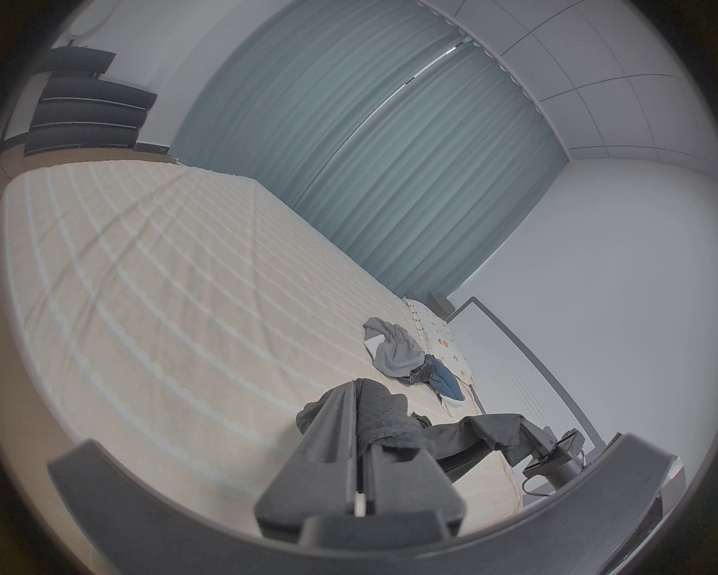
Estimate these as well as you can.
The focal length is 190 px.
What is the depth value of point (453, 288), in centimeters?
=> approximately 186.4 cm
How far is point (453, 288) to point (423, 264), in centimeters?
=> approximately 43.9 cm
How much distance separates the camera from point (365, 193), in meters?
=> approximately 1.522 m
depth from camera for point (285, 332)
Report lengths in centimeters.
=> approximately 43.7 cm
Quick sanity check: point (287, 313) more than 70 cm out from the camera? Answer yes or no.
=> no
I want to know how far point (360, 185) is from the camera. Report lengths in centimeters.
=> approximately 149.7 cm
